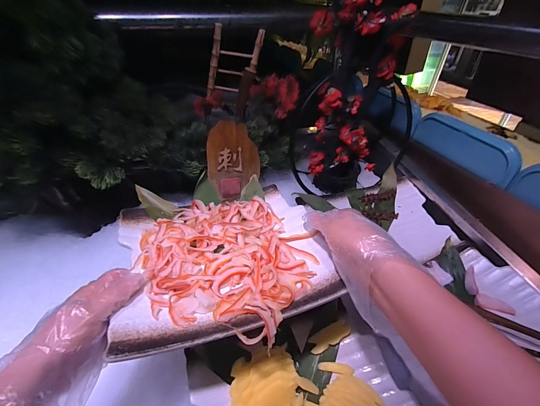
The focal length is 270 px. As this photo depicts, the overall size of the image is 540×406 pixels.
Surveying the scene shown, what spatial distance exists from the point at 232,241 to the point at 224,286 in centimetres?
6.7

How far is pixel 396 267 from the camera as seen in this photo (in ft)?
0.86

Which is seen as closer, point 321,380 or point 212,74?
point 321,380

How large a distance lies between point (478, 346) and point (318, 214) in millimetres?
202

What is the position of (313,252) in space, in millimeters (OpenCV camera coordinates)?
(58, 66, 361)

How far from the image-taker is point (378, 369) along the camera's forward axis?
1.252 feet

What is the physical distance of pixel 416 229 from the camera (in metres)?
0.57

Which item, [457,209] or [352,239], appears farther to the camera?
[457,209]

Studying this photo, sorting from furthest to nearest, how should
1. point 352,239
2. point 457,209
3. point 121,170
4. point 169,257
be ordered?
point 457,209
point 121,170
point 169,257
point 352,239

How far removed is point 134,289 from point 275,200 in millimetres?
239

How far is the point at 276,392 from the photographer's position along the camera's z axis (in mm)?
351

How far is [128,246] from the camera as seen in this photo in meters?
0.35

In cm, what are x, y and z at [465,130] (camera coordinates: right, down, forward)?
(42.8, -15.8, 59.5)

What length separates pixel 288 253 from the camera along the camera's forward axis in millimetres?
361

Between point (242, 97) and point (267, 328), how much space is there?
0.42 m

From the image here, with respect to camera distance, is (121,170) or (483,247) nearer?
(121,170)

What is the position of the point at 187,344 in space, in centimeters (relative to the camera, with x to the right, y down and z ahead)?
(-8.0, 13.7, 26.4)

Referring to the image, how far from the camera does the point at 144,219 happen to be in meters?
0.40

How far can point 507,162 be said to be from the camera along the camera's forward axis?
52.6 cm

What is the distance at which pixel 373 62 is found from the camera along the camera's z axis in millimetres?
524

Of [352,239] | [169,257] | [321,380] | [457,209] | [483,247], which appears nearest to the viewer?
[352,239]

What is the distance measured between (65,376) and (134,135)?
1.037ft

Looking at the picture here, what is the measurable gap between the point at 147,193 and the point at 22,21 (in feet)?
0.80
